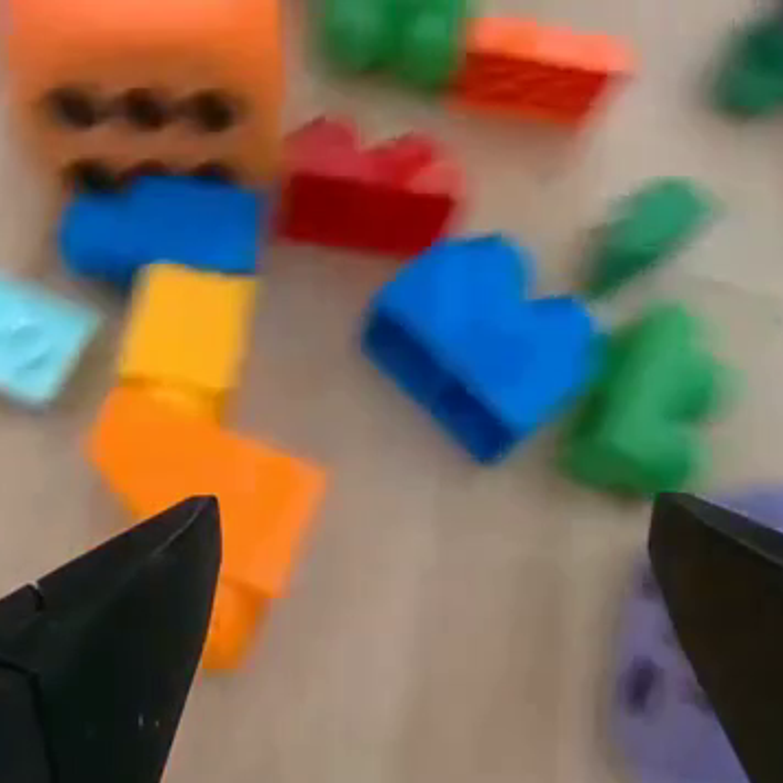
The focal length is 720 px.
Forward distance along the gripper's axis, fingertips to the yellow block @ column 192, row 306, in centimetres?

11.0cm

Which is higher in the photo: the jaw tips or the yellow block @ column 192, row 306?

The yellow block @ column 192, row 306

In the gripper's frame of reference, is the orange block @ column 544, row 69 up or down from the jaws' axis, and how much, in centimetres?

8.0cm up

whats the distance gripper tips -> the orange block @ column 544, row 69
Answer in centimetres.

24.4cm

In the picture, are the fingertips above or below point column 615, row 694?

Above

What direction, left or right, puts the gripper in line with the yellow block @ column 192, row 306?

Left

